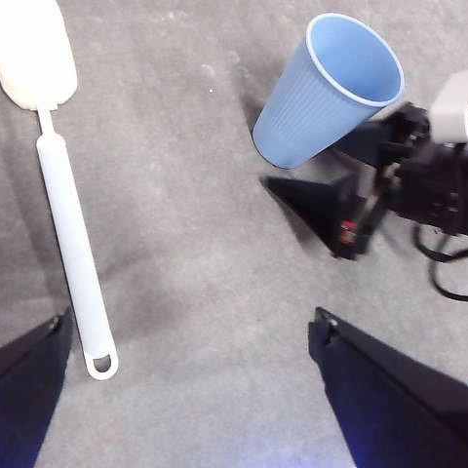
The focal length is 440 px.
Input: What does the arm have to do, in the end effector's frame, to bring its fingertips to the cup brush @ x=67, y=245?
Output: The hand-frame displacement from the fingertips to the cup brush @ x=67, y=245 is 81 millimeters left, 35 millimeters down and 152 millimeters forward.
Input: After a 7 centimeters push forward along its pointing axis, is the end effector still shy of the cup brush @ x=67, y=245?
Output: yes
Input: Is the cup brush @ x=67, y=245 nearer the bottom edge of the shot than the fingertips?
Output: No.
